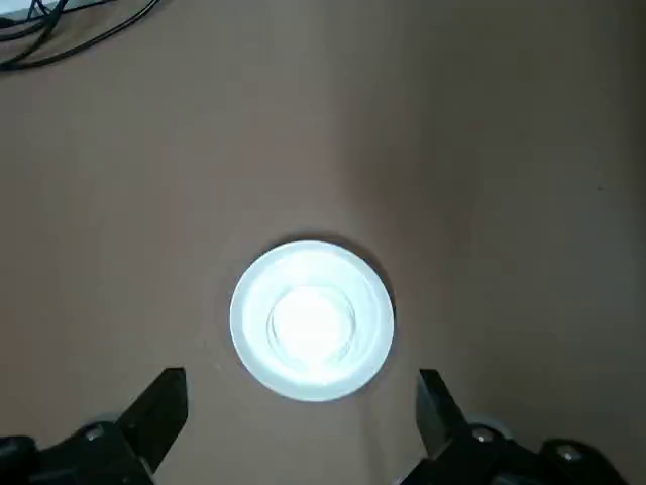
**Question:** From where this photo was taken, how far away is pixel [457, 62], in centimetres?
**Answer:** About 40.6 centimetres

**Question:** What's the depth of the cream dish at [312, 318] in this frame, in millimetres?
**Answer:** About 453 millimetres

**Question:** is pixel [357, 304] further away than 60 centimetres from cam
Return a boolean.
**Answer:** False

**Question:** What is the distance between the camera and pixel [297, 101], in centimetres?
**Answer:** About 42.7 centimetres

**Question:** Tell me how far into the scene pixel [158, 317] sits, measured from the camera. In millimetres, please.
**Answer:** About 475 millimetres

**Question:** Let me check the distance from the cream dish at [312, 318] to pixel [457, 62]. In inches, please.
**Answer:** About 12.6 inches

